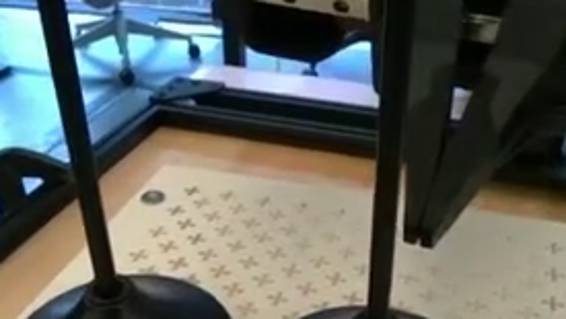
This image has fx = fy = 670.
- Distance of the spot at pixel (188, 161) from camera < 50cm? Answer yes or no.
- No.
